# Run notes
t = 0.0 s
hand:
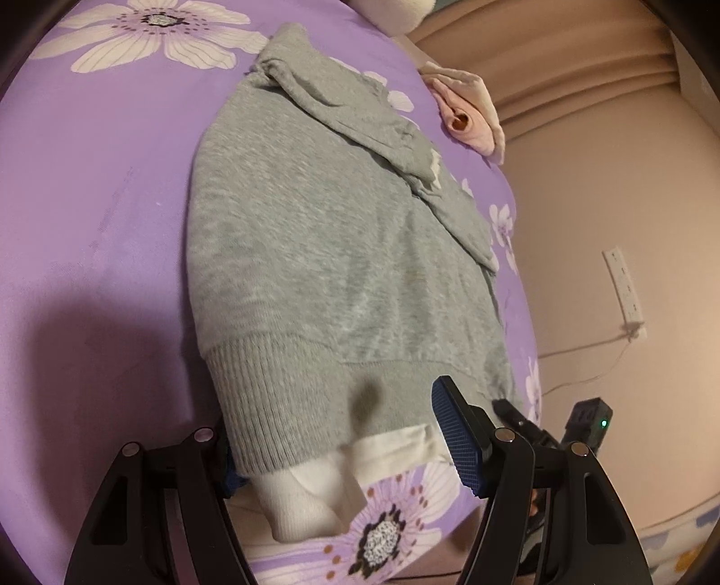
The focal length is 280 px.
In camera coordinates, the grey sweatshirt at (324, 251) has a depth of one hundred fifty-three millimetres.
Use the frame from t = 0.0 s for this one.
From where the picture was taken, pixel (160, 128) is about ninety-five millimetres away.
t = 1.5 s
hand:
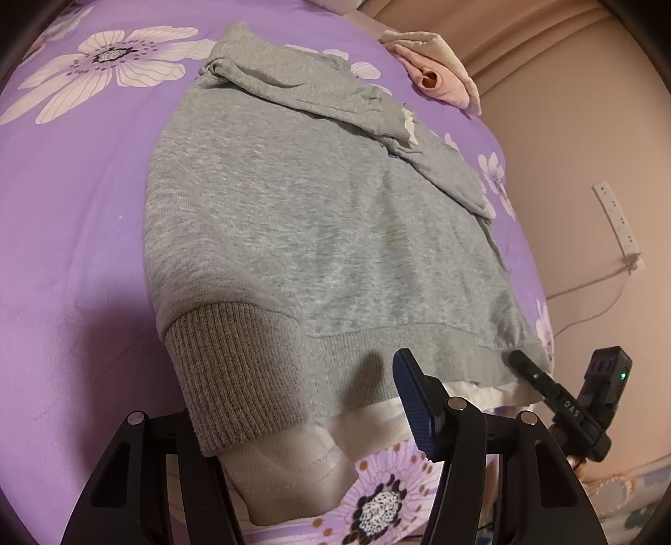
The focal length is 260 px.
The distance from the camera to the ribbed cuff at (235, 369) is sixty-eight millimetres.
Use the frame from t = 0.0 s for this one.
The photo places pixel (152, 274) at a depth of eighty-seven millimetres.
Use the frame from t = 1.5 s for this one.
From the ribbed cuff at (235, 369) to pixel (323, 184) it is one hundred thirty-nine millimetres.
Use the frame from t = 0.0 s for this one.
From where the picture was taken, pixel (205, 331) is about eighty-two millimetres away.
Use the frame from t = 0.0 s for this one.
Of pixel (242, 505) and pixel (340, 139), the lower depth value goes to pixel (242, 505).
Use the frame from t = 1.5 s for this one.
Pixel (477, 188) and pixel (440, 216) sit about one hundred eighty-eight millimetres from each other.
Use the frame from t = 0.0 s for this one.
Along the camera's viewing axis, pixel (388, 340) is one hundred sixty-one millimetres out.
